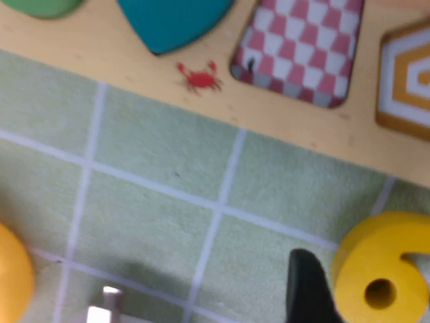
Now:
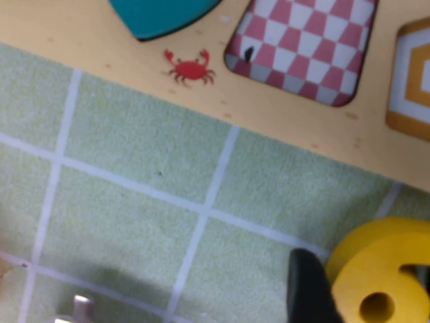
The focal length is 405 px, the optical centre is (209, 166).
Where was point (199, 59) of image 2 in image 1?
[207, 70]
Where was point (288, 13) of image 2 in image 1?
[284, 26]
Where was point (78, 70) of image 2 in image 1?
[102, 84]
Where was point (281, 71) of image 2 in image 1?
[281, 78]
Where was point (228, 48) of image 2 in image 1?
[233, 59]
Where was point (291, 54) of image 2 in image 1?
[289, 63]
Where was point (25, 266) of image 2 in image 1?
[60, 262]
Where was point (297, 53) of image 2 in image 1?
[293, 62]
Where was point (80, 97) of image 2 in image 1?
[107, 109]
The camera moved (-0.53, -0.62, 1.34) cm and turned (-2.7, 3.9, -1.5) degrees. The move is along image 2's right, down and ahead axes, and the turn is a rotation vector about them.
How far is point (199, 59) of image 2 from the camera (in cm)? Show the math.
In image 1: (207, 70)
Lens distortion: small
Without the rotation = (207, 70) rotated by (2.7, -3.9, 1.5) degrees = (182, 49)
Disparity in x = 182 - 199 = -17 px
Pixels from centre = 182 - 209 = -27 px
Depth = (focal length · move right - pixels from centre · move ahead) / disparity = (405 · (-0.53) - (-27) · 1.34) / (-17) = (-214.65 - (-36.18)) / (-17) = -178.47 / (-17) = 10.5 cm
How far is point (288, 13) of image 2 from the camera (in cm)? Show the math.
In image 1: (284, 26)
Lens distortion: small
Without the rotation = (284, 26) rotated by (2.7, -3.9, 1.5) degrees = (261, 8)
Disparity in x = 261 - 288 = -27 px
Pixels from centre = 261 - 209 = 52 px
Depth = (focal length · move right - pixels from centre · move ahead) / disparity = (405 · (-0.53) - 52 · 1.34) / (-27) = (-214.65 - 69.68) / (-27) = -284.33 / (-27) = 10.5 cm
